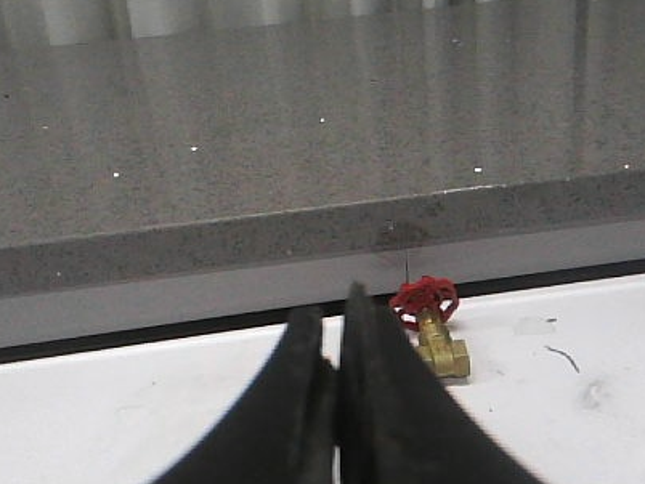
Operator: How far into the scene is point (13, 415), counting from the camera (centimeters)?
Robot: Roughly 55.6 centimeters.
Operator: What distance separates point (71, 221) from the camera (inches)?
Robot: Its depth is about 23.6 inches.
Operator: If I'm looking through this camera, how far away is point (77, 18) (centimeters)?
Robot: It's roughly 110.5 centimeters from the lens.
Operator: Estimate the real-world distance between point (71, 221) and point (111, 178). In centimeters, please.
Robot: Straight line: 7.7 centimeters.
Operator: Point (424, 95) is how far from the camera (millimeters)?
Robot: Depth: 787 millimeters.
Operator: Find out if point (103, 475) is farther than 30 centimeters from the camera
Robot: yes
